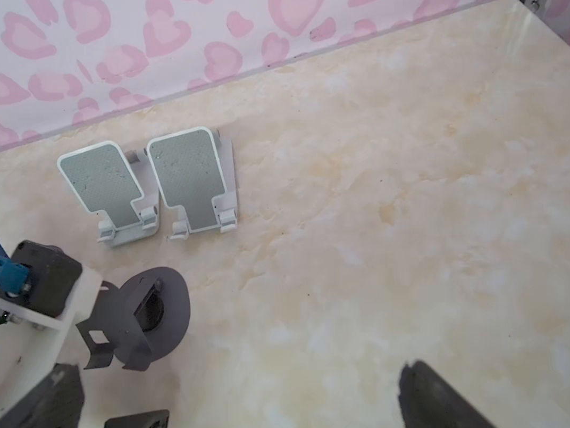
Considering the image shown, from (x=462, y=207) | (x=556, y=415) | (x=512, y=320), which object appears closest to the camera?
(x=556, y=415)

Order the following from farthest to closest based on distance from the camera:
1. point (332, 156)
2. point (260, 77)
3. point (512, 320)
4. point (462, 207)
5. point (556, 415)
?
1. point (260, 77)
2. point (332, 156)
3. point (462, 207)
4. point (512, 320)
5. point (556, 415)

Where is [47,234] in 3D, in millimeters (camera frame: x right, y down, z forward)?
(-287, 23, 399)

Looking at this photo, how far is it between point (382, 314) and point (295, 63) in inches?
12.61

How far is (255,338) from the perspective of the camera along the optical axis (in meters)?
0.31

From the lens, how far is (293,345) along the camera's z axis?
0.31 meters

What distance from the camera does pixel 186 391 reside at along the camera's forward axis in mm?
298

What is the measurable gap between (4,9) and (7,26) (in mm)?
21

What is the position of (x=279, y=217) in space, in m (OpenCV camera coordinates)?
(-0.008, 0.003, 0.364)

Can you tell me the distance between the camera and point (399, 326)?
0.992ft

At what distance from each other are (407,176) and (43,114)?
518 millimetres

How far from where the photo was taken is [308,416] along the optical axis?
28.1 cm

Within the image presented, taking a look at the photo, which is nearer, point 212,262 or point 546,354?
point 546,354

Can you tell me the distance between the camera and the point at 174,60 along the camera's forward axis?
475 millimetres

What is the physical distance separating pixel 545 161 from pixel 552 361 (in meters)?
0.17

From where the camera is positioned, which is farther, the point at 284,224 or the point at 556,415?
the point at 284,224

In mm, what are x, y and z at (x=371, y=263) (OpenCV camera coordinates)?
(72, 39, 329)

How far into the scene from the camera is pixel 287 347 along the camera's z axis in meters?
0.30

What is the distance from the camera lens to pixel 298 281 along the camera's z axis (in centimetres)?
33.0

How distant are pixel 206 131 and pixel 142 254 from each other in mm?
145

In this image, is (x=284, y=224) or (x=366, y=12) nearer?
(x=284, y=224)

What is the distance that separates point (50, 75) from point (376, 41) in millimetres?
451

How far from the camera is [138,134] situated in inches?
18.02
